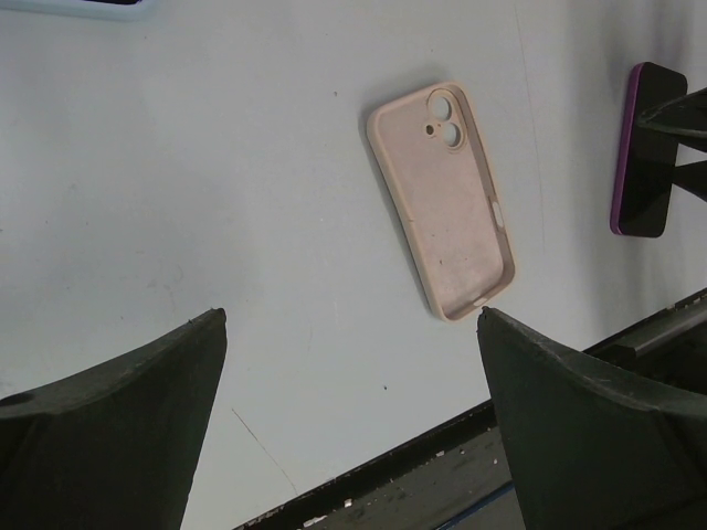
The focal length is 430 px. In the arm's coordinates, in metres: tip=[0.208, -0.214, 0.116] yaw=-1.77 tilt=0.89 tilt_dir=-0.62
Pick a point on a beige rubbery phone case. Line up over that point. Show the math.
Beige rubbery phone case: pixel (440, 184)
Going straight down, the gripper lands at: (269, 279)
Gap right in the image ≈ 0.117 m
Gap up in the image ≈ 0.056 m
Image right, in the arm's axes = (cos(yaw), sin(yaw)) = (cos(-1.77), sin(-1.77)) = (-0.198, -0.980)
Image up, in the arm's axes = (-sin(yaw), cos(yaw)) = (0.980, -0.198)
Move = gap right * image right + gap up * image up = 0.117 * (-0.198, -0.980) + 0.056 * (0.980, -0.198) = (0.032, -0.126) m
Goal = tip + move = (0.208, -0.214) + (0.032, -0.126) = (0.240, -0.340) m
Distance to move = sqrt(0.032^2 + (-0.126)^2) = 0.130 m
Lined up already (within 0.02 m)? 0.130 >= 0.02, so no
